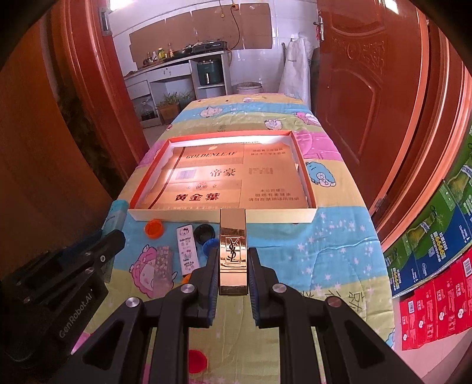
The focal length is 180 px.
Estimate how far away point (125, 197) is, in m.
0.337
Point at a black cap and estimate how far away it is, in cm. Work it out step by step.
Pixel: (203, 232)
Opposite edges: (194, 238), (212, 227)
Span in the image = sqrt((212 - 194)^2 + (238 - 227)^2) = 21 px
Real span ≈ 3.1 cm
Depth = focal length * real span / span in the image = 180 * 3.1 / 21 = 26.6 cm
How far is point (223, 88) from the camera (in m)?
1.647
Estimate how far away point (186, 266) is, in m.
0.220
